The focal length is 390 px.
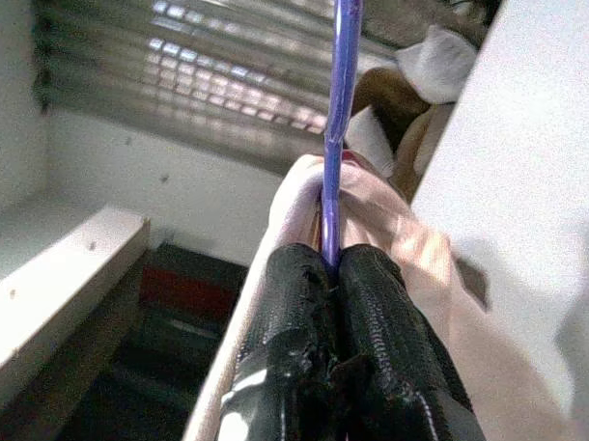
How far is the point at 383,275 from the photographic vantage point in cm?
7.7

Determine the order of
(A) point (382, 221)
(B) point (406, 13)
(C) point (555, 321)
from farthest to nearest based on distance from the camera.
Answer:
(B) point (406, 13) → (C) point (555, 321) → (A) point (382, 221)

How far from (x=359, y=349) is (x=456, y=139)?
0.50 m

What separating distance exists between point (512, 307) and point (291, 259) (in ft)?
0.88

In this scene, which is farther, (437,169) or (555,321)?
(437,169)

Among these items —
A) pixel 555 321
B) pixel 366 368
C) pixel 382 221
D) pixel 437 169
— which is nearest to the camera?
pixel 366 368

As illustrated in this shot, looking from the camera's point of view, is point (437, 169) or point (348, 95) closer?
point (348, 95)

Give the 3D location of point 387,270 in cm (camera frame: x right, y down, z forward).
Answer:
(1.9, 1.0, 8.0)

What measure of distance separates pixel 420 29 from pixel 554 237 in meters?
1.06

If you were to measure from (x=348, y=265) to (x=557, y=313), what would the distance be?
0.23 meters

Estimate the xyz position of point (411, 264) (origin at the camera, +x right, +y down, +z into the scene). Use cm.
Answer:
(3.9, 1.5, 13.1)

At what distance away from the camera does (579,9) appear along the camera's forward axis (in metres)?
0.31

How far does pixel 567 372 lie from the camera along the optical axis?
0.22m

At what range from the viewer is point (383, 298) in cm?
6.9

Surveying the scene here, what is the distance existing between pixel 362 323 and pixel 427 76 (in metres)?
1.27

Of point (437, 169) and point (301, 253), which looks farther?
point (437, 169)

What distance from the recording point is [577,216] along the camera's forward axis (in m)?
0.25

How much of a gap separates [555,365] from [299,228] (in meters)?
0.22

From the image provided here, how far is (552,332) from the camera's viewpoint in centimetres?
24.2

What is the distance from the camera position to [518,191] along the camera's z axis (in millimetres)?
323

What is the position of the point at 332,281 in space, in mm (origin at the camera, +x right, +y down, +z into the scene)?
(8, 13, 87)

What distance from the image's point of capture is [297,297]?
68mm

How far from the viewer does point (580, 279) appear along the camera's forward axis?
0.23 m
